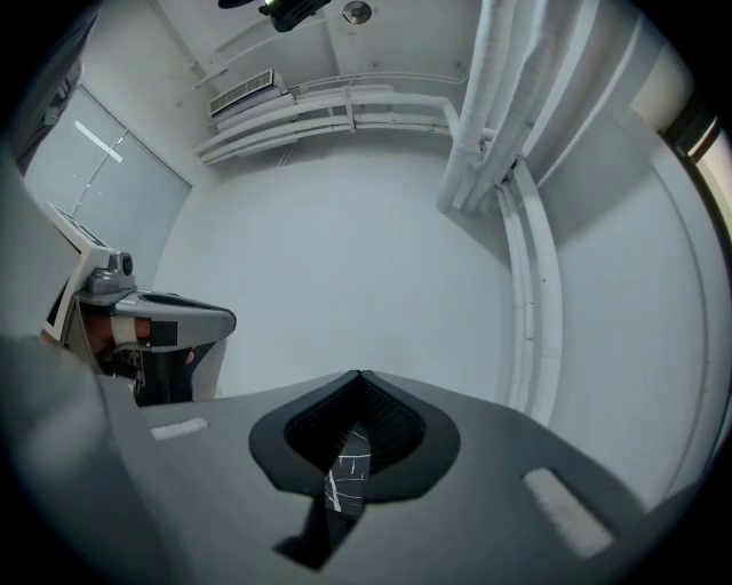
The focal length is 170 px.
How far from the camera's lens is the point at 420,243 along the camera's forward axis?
1.117 metres

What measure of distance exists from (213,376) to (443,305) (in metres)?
1.825

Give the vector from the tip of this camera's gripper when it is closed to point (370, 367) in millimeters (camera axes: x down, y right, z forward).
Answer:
(409, 38, 854)

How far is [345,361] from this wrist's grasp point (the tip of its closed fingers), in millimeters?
964

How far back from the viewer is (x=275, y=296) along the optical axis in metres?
1.149

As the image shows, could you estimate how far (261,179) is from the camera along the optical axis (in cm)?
152.8

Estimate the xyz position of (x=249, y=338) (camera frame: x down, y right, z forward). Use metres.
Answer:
(0.364, -0.831, 1.094)

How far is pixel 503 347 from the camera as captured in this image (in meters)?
0.881

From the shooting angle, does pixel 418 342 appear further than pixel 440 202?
No

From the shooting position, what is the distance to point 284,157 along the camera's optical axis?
158.5cm

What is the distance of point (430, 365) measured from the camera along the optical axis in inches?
36.29

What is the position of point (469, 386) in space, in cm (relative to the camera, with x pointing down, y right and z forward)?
(58.5, 62.3, 85.5)

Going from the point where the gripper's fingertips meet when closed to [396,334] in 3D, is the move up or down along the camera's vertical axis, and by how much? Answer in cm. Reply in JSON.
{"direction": "down", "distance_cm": 21.7}

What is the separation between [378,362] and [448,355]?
0.421m

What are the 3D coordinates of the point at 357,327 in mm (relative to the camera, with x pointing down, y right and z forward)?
(235, -44, 1029)

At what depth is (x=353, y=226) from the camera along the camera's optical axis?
1210 mm

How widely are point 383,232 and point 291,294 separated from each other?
771 mm

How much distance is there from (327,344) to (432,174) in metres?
1.571

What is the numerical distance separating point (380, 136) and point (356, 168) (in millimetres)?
595

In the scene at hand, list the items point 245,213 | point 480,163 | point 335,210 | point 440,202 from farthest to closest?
1. point 245,213
2. point 335,210
3. point 440,202
4. point 480,163

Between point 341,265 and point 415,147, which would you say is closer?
point 341,265

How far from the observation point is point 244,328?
44.06 inches

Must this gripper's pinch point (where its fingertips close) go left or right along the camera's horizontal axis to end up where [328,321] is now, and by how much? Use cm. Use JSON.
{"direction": "left", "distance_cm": 21.8}

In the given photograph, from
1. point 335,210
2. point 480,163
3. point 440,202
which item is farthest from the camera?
point 335,210

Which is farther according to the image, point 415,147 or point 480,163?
point 415,147

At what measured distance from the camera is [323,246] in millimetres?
1200

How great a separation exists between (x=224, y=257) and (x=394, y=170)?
5.573ft
